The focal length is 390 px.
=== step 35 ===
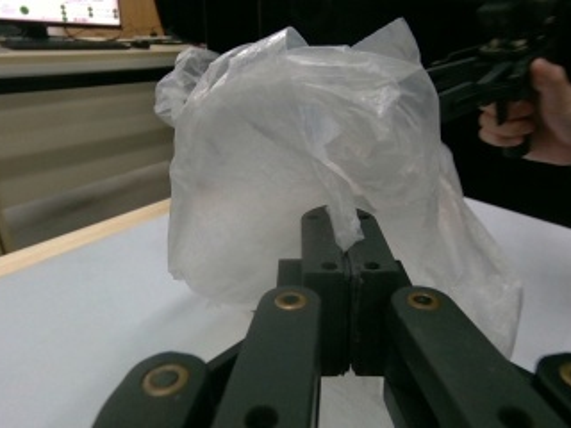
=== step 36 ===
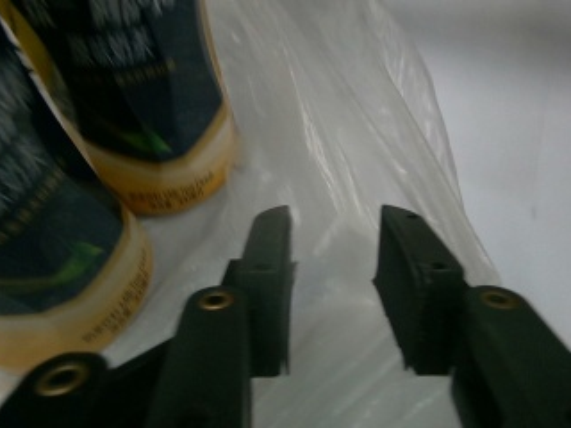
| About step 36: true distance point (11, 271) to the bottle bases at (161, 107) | 0.057 m. |
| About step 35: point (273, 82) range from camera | 0.104 m. |
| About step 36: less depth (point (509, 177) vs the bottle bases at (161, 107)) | The bottle bases at (161, 107). |
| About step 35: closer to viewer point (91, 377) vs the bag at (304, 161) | The bag at (304, 161). |
